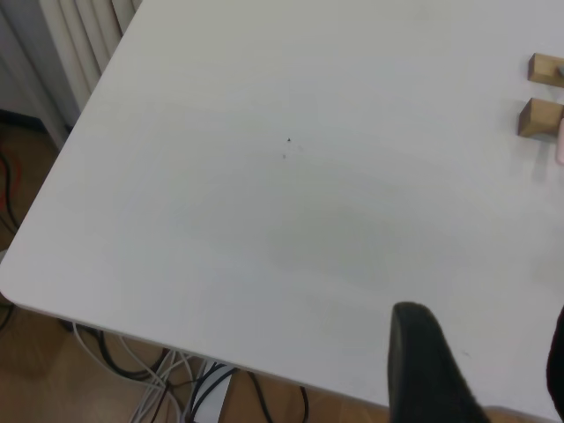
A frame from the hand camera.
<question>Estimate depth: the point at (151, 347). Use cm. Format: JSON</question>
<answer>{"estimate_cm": 136.6}</answer>
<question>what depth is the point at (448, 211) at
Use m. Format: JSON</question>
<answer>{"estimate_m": 0.521}</answer>
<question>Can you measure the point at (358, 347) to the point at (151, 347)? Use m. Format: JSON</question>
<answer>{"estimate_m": 1.017}</answer>
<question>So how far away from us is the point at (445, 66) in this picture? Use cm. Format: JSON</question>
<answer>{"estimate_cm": 60.3}</answer>
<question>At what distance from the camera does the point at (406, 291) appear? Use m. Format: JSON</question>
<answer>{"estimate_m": 0.482}</answer>
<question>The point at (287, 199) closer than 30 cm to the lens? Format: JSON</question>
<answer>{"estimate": false}</answer>
